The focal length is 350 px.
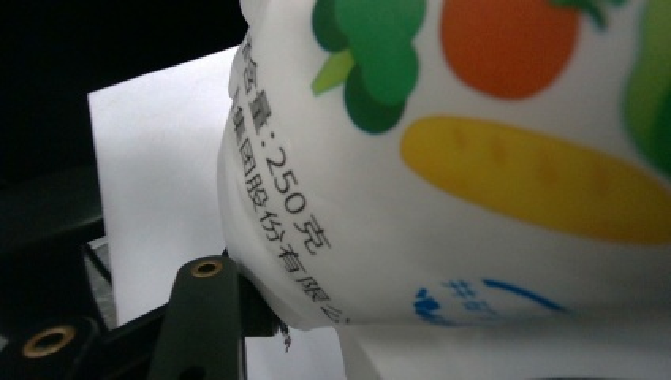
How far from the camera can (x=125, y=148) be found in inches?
9.64

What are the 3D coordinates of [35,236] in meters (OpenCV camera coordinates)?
(-0.221, 0.035, 0.252)

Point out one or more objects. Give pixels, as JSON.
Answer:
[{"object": "container", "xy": [475, 159]}]

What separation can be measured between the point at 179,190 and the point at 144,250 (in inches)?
1.70

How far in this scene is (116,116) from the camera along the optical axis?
0.28 m

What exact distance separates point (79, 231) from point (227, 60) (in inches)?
7.70

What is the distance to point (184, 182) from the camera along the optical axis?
0.21 metres

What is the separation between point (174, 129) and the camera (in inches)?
10.09

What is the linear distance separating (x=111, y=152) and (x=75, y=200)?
6.9cm

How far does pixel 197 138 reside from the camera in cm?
24.4

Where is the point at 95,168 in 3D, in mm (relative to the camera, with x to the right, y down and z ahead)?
(-212, -19, 303)

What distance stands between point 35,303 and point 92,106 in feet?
0.55

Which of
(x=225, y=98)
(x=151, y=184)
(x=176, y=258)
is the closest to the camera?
(x=176, y=258)

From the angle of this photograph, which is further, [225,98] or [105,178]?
[225,98]

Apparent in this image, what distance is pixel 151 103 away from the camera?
0.29 metres

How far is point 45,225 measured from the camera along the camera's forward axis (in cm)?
25.8

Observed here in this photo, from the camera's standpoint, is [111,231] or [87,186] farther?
[87,186]

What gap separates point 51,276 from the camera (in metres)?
0.27
